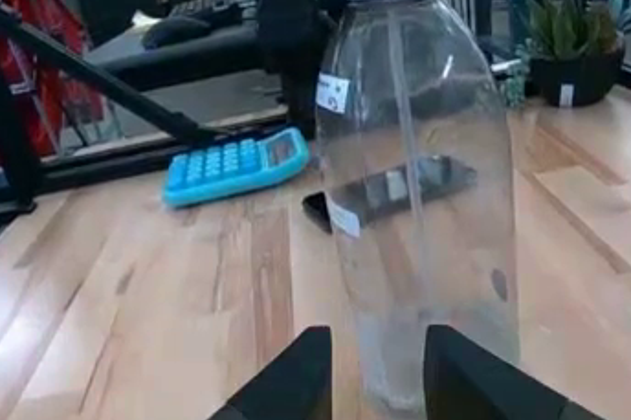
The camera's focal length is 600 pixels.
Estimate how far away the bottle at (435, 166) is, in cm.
23.8
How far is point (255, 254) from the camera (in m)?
0.510
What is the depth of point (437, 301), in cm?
24.6
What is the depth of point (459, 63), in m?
0.214
